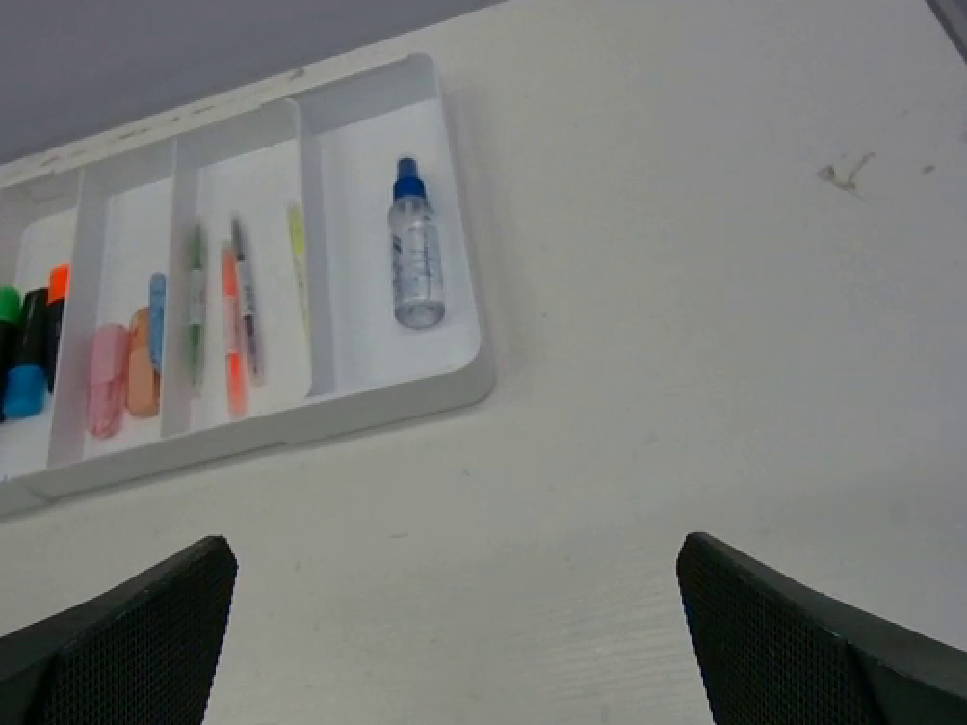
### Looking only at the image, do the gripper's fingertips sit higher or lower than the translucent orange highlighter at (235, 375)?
lower

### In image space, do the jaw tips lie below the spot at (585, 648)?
no

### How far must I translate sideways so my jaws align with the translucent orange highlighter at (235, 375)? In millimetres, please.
147 mm left

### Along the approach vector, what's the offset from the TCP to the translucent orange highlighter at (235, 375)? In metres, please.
0.272 m

